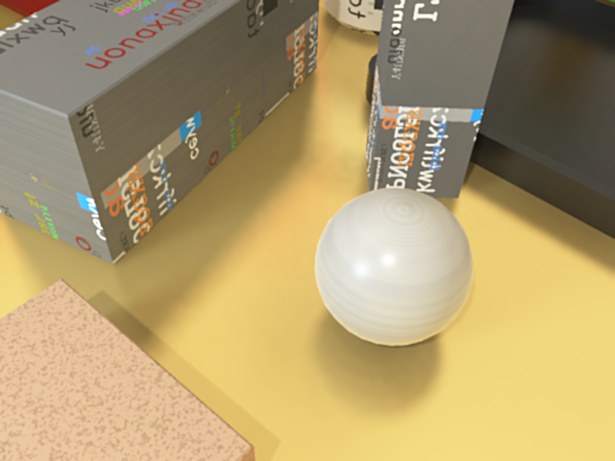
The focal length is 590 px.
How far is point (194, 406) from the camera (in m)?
0.17
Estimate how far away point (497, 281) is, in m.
0.25
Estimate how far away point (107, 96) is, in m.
0.21
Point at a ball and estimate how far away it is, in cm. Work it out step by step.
Location: (394, 266)
Edges: (338, 211), (449, 322)
Apparent size = sqrt((449 - 338)^2 + (322 - 211)^2) = 157 px
Real size ≈ 5.4 cm
Depth = focal length * real size / apparent size = 590 * 5.4 / 157 = 20.3 cm
